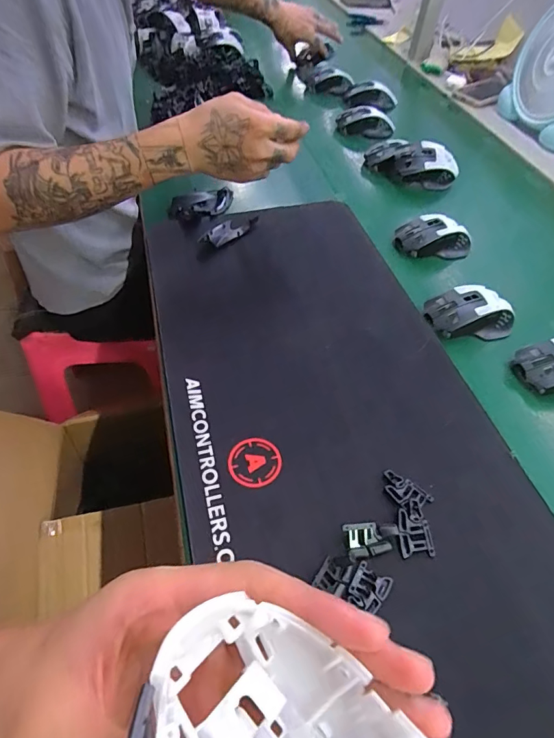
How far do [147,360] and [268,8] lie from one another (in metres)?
0.832

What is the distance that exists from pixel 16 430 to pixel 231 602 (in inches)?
26.78

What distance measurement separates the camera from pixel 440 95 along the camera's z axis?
42.67 inches

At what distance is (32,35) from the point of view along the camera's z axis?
376 mm

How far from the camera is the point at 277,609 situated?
14.4 cm

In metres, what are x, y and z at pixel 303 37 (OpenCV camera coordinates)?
(0.063, -0.800, 1.051)

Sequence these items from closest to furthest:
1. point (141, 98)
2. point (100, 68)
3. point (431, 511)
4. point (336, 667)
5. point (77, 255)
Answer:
point (336, 667)
point (431, 511)
point (100, 68)
point (77, 255)
point (141, 98)

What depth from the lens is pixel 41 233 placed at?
2.008 ft

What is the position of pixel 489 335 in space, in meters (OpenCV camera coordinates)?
(0.254, -0.040, 0.520)

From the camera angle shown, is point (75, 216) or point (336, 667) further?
point (75, 216)

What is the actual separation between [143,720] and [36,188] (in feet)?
1.583

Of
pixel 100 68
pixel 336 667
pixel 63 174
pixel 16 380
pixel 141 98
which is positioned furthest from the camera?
pixel 16 380

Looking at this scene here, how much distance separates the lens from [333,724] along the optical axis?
144mm

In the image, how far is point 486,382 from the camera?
1.568 feet

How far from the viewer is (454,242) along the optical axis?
614mm

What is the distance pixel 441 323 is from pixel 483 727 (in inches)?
14.63

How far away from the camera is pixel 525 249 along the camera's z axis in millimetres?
1007

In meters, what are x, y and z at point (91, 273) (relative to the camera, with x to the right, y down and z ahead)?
(-0.289, -0.148, 0.679)

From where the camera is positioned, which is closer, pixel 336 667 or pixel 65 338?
pixel 336 667

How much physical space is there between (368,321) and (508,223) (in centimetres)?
69.9

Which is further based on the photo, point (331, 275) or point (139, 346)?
point (139, 346)

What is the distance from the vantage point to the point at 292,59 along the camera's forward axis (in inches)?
43.60

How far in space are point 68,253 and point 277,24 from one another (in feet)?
2.608
